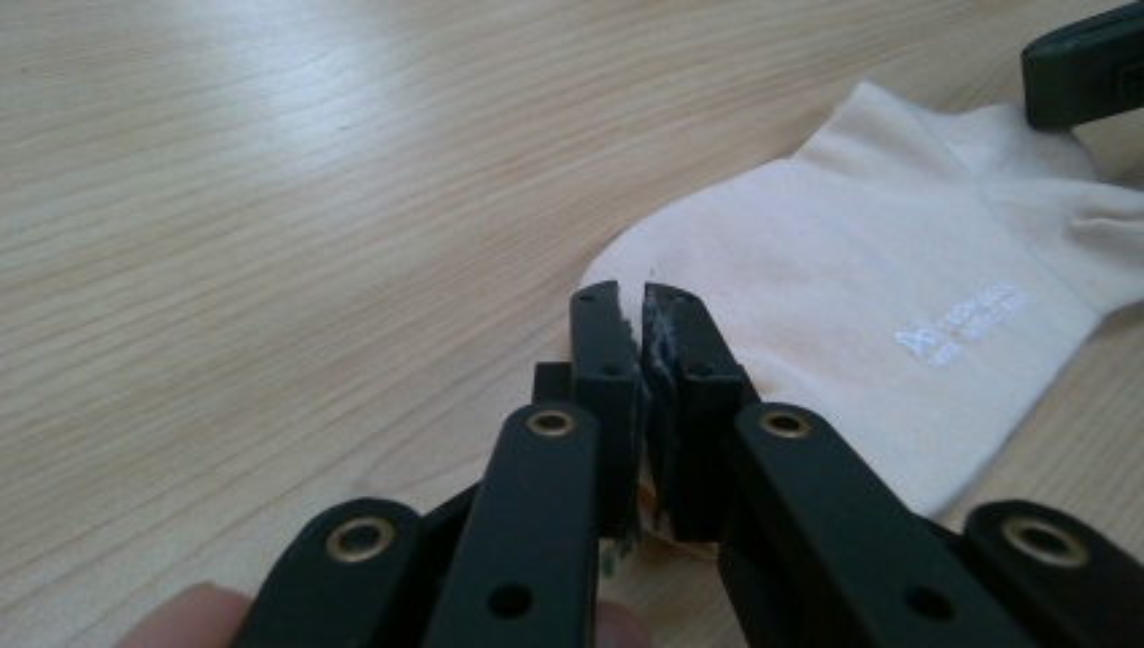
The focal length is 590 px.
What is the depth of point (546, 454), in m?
0.067
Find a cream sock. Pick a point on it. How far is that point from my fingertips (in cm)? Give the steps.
Where the fingertips would meet: pixel (622, 363), depth ~ 11.4 cm
Cream sock: pixel (867, 301), depth ~ 12.7 cm
Forward = object depth - fingertip depth = 12.7 - 11.4 = 1.3 cm
Right of the fingertips ~ 5.5 cm
Down from the fingertips ~ -1.3 cm
Straight-line distance = sqrt(forward**2 + right**2 + down**2) = sqrt(1.3**2 + 5.5**2 + (-1.3)**2) = 5.8 cm
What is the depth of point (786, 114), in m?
0.193
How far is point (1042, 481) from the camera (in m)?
0.127
